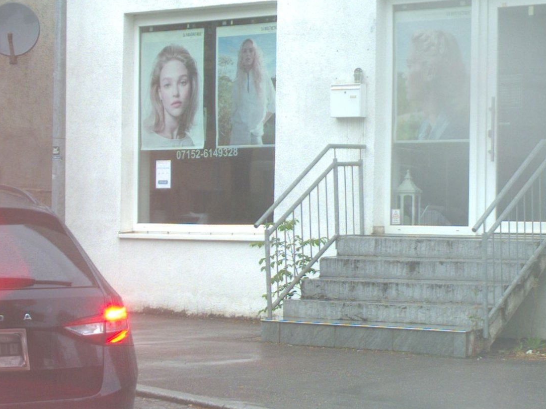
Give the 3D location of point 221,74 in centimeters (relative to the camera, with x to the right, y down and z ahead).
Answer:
(-63, -160, 2130)

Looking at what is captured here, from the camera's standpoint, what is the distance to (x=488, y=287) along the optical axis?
14759mm

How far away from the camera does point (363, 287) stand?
50.5ft

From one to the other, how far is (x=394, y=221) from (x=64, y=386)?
31.2ft

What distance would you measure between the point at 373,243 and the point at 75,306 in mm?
8748

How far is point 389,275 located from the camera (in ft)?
51.1

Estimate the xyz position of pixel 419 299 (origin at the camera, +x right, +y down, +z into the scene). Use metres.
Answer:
(1.28, 0.82, 15.01)

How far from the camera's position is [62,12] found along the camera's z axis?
902 inches

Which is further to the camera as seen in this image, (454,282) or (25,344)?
(454,282)

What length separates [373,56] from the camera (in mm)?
16752

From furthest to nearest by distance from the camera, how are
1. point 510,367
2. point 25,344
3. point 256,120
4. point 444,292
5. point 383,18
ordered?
point 256,120 > point 383,18 > point 444,292 > point 510,367 > point 25,344

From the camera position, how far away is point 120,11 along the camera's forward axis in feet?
62.0

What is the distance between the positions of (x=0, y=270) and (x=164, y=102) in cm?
1153

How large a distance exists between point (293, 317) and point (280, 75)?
2510 mm

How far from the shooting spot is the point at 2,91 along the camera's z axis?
21994 millimetres

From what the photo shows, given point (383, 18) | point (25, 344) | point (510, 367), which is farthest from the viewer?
point (383, 18)

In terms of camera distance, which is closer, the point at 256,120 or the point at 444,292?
the point at 444,292

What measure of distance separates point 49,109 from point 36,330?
15.6m

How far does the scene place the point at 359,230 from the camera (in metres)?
16.8

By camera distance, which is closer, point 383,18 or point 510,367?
point 510,367

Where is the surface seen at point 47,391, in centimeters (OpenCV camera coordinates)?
(-96, 79, 734)

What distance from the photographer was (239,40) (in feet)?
59.5

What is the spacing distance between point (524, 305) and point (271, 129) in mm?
4349
